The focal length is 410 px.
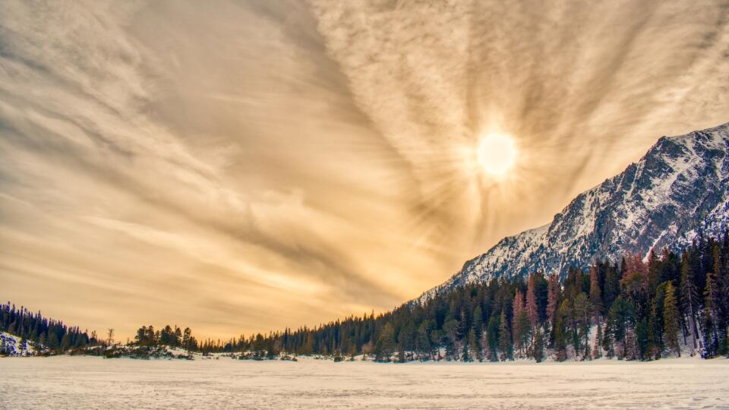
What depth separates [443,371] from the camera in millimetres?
75000

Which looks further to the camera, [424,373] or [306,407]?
[424,373]

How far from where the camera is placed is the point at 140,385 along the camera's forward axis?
40.7 metres

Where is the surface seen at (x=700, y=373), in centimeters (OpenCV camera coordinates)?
(3449, 1734, 4231)

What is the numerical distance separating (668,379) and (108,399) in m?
46.3

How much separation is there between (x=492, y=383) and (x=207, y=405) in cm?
2863

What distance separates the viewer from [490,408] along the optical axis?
22172 millimetres

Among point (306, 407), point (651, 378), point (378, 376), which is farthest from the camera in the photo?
point (378, 376)

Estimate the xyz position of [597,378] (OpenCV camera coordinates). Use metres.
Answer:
(24.35, 18.15, 43.12)

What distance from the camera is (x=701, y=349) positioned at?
7550cm

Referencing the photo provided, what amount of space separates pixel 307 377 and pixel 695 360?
67.5 metres

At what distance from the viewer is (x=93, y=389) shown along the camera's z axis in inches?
1359

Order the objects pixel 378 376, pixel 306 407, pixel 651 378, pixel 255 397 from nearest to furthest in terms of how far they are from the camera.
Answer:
pixel 306 407 < pixel 255 397 < pixel 651 378 < pixel 378 376

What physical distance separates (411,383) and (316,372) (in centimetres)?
4005

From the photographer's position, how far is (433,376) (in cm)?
5662

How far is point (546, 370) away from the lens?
68.6 m

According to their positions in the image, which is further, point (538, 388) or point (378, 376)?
point (378, 376)

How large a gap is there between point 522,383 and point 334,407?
23546 millimetres

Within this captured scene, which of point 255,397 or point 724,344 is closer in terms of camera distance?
point 255,397

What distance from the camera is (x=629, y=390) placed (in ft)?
95.3

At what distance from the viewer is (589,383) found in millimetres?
37594

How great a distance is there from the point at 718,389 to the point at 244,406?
30362mm

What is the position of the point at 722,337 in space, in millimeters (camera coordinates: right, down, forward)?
(65897, 24388, 75875)
